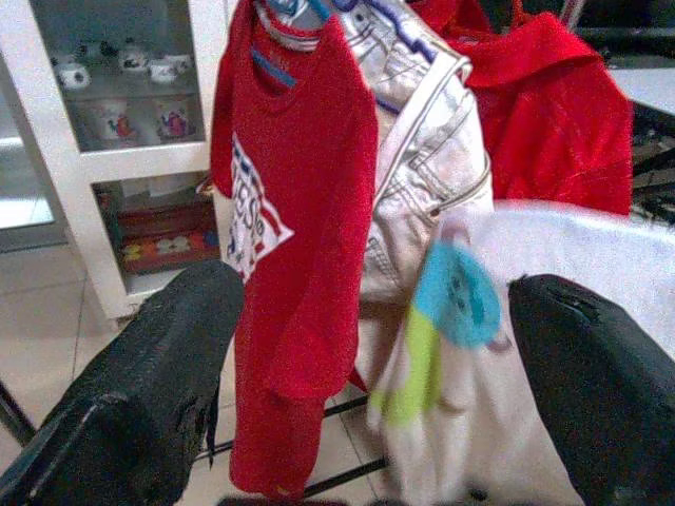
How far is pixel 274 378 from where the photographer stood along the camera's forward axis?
43.4cm

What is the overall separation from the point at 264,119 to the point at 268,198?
74 mm

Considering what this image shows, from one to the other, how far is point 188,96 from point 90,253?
416 millimetres

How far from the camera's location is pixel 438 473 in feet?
1.222

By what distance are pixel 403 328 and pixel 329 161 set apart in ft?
0.493

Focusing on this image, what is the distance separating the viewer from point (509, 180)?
0.496m

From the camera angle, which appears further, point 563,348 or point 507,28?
point 507,28

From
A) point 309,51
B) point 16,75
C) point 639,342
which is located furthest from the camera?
point 16,75

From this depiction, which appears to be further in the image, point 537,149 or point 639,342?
point 537,149

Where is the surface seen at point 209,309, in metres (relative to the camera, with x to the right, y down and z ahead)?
(-0.025, 0.011, 0.081)

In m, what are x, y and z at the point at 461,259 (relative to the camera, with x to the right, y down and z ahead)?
(0.085, 0.005, 0.308)

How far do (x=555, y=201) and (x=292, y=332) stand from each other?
319 millimetres

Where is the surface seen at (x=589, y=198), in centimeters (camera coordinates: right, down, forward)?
(26.7, -5.9, 46.1)

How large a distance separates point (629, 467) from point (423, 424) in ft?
1.082

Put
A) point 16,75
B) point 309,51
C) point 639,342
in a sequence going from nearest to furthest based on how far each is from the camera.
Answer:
1. point 639,342
2. point 309,51
3. point 16,75

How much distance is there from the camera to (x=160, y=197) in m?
1.005

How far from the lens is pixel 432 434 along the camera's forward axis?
1.206 feet

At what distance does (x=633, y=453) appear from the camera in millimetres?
63

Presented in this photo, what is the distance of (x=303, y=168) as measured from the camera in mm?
362

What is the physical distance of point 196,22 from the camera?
2.537 ft

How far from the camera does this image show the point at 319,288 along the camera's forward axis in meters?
0.359

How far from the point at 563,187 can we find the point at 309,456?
462mm
